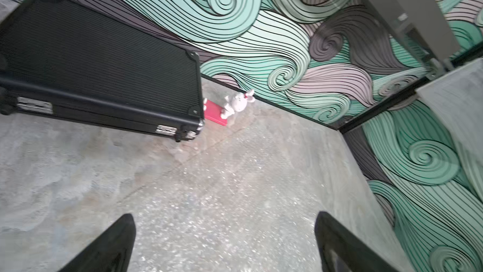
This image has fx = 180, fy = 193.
From the wrist camera, does the white rabbit at pixel [236, 104] show up left or right of the gripper? Answer in a sentence.
=> I'm going with right.
how far till the fingertips are even with the white rabbit at pixel [236, 104]
No need to be exact. Tell me briefly.
=> 305 mm from the fingertips.
